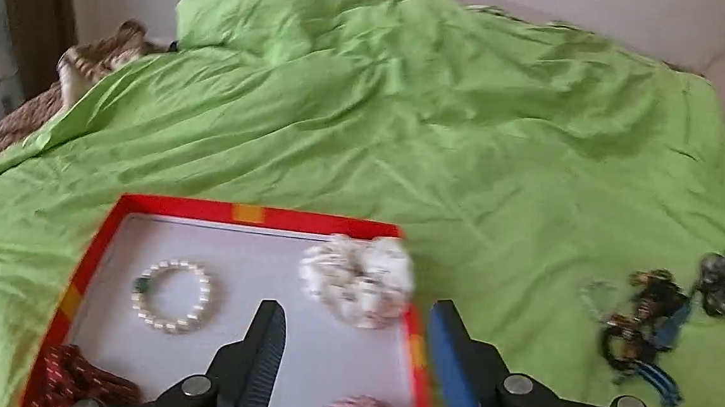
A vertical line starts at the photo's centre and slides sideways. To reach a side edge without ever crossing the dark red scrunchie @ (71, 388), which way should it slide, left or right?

right

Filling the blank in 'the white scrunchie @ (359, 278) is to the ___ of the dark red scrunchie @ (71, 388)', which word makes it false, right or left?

left

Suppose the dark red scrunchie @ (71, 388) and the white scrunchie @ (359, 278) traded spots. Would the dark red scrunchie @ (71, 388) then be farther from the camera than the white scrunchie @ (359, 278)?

yes

